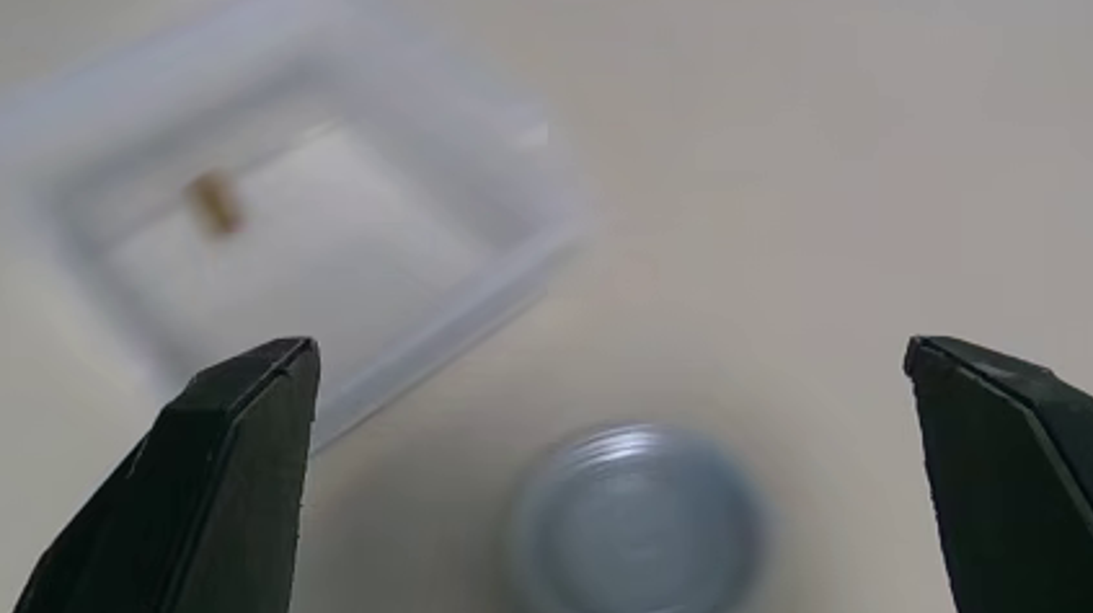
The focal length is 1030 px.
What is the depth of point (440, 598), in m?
0.20
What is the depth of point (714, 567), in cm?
20.2
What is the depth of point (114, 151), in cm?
26.5
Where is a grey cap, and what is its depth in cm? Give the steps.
Pixel: (636, 547)
Opposite edges: (510, 541), (766, 541)
Span in the image = 766 - 510 = 256 px
Physical span ≈ 5.1 cm
Depth = focal length × physical span / span in the image = 1030 × 5.1 / 256 = 20.5 cm
